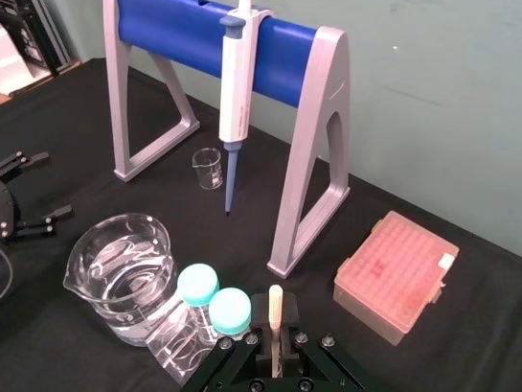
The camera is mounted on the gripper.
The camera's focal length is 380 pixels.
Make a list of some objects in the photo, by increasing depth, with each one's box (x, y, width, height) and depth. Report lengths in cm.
1. clear bottle with teal cap: [209, 288, 42, 52]; 29.9 cm
2. clear bottle with teal cap: [177, 264, 42, 82]; 31.6 cm
3. pink plastic box: [333, 212, 126, 133]; 39.1 cm
4. small glass beaker: [63, 214, 117, 132]; 40.1 cm
5. small glass beaker: [193, 148, 30, 42]; 55.5 cm

